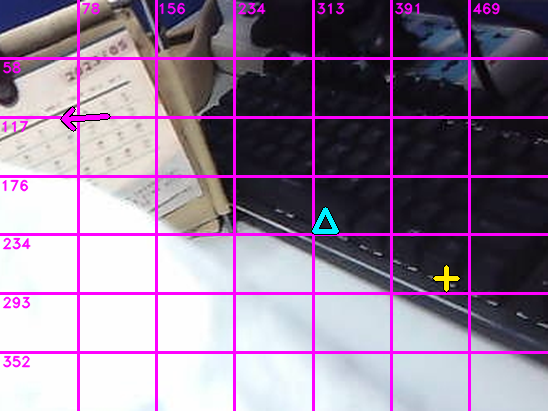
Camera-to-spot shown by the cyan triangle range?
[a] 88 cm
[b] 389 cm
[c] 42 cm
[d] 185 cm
c
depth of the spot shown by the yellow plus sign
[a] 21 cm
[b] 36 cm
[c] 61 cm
b
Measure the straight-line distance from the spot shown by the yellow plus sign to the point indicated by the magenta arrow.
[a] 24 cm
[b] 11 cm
a
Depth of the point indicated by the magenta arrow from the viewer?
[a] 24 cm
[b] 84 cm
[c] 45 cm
c
